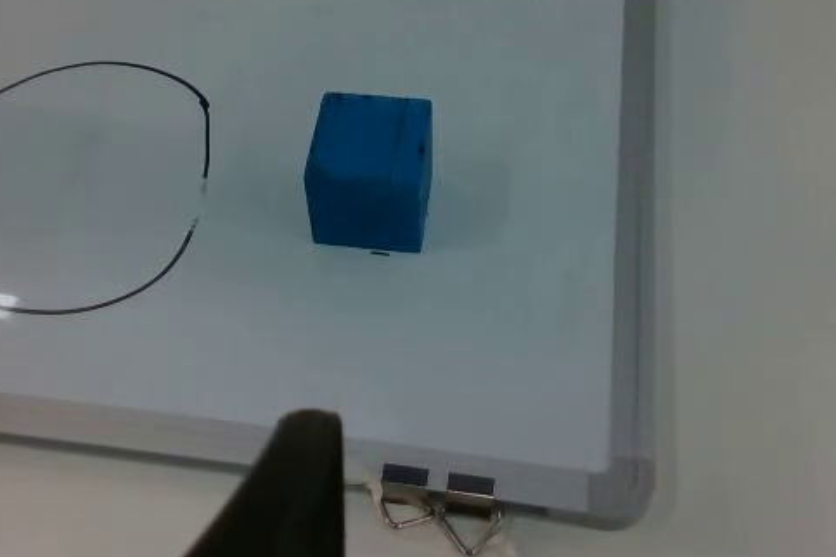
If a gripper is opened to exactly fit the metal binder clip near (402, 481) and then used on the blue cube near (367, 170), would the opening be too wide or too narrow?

too narrow

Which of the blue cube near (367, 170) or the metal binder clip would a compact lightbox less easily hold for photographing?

the blue cube

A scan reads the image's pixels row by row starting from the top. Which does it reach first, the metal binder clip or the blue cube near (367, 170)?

the blue cube

